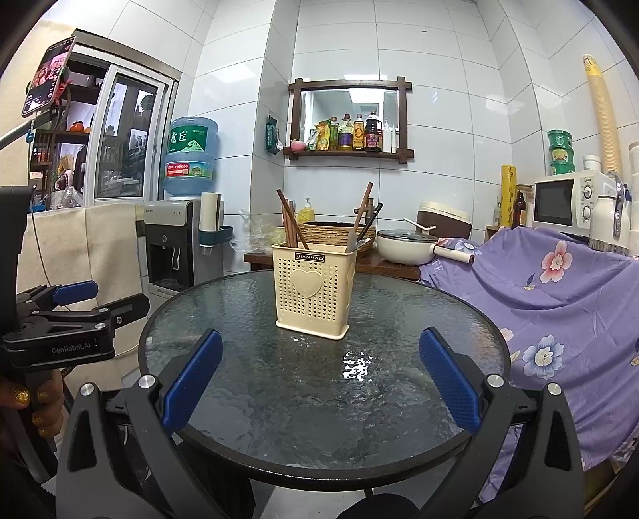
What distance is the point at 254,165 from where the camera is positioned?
112.8cm

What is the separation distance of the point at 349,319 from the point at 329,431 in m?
0.299

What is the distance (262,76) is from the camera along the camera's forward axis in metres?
1.011

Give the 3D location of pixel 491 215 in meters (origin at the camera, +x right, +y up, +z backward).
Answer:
(1.049, 0.259, -1.221)

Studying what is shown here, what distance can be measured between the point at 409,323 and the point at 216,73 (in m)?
1.560

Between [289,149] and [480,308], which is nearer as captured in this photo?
[480,308]

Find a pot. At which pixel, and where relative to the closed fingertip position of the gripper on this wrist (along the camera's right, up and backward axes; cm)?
[407, 248], offset (35.9, 7.6, -82.6)

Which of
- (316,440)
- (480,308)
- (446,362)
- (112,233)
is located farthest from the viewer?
(112,233)

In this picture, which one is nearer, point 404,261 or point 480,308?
point 480,308

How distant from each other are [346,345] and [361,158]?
122.7cm

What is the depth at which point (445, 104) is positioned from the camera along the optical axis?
1158 mm

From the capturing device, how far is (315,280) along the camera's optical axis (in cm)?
40.6

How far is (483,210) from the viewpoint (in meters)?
1.229

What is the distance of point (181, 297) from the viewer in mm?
556

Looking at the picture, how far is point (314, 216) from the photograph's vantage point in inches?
58.06

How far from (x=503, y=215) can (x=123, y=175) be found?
2.013m

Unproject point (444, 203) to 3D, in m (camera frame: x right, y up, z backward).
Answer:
(0.736, 0.319, -1.287)

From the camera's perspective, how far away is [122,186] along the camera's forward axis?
891 mm
